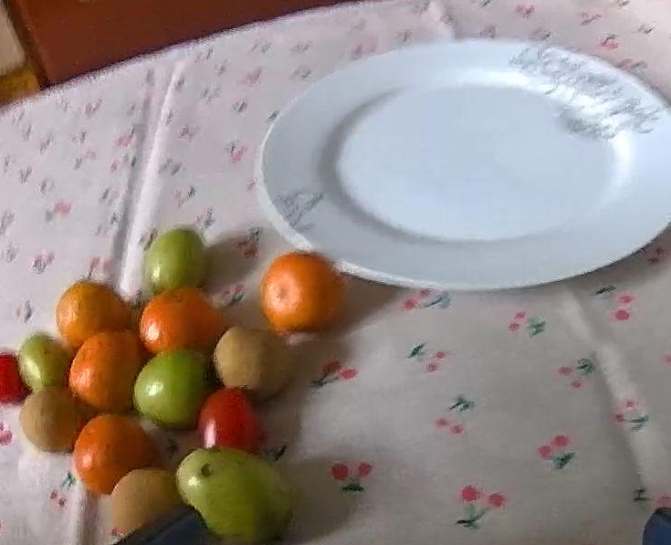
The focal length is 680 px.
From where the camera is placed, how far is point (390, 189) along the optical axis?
1.023 ft

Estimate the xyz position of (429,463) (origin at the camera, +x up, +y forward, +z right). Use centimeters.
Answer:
(-6.3, 21.7, 3.1)

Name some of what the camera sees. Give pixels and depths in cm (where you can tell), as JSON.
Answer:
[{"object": "orange", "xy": [303, 291], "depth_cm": 25.9}, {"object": "white plate", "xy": [481, 162], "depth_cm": 31.7}, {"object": "green fruit", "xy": [236, 494], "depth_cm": 19.8}, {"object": "brown fruit", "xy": [142, 501]}]

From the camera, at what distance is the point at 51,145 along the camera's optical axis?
1.438ft

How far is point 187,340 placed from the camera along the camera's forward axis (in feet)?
0.853

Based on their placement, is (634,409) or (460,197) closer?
(634,409)

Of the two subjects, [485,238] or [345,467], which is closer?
[345,467]

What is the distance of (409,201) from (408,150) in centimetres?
4.1

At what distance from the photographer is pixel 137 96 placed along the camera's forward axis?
1.486 feet

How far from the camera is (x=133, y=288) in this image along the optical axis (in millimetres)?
315

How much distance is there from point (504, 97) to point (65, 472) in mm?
284

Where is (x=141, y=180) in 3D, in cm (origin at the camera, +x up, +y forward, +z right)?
(5.4, 37.9, -11.2)

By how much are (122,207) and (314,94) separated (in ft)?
0.402

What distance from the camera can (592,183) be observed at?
11.42 inches

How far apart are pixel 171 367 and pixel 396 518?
0.097 m

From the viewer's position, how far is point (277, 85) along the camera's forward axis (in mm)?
417

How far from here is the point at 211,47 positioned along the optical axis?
1.548ft

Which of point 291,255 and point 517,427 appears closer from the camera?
point 517,427
